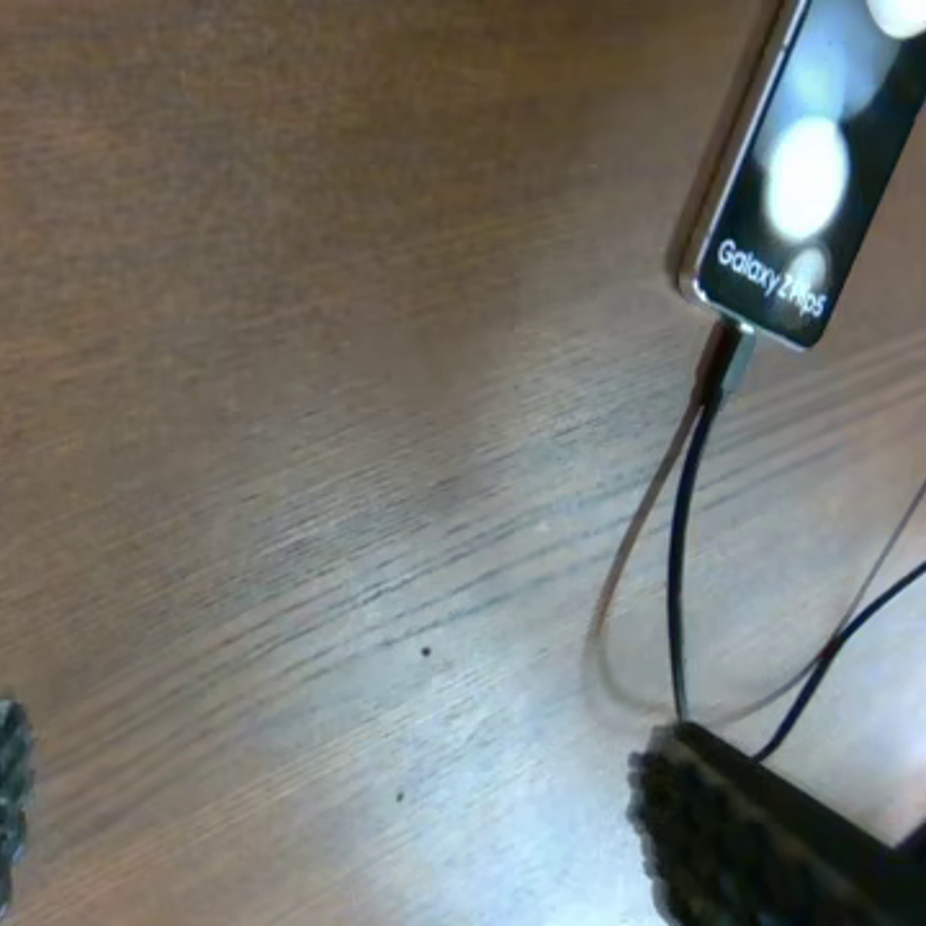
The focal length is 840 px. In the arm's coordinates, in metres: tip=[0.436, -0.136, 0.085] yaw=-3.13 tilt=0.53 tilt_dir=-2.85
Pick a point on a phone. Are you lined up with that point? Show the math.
Phone: pixel (855, 50)
Going straight down, the gripper lands at: (120, 500)
Offset right in the picture ≈ 0.212 m
Offset up in the picture ≈ 0.102 m
Picture right, in the arm's axes = (cos(yaw), sin(yaw)) = (cos(-3.13), sin(-3.13)) = (-1.000, -0.012)
Picture up, in the arm's axes = (-sin(yaw), cos(yaw)) = (0.012, -1.000)
Move = offset right · picture right + offset up · picture up = 0.212 · (-1.000, -0.012) + 0.102 · (0.012, -1.000) = (-0.211, -0.105) m
Target = tip + move = (0.436, -0.136) + (-0.211, -0.105) = (0.225, -0.241) m
Distance to move = √((-0.211)² + (-0.105)²) = 0.236 m
Lined up (within 0.02 m)? 0.236 ≥ 0.02, so no
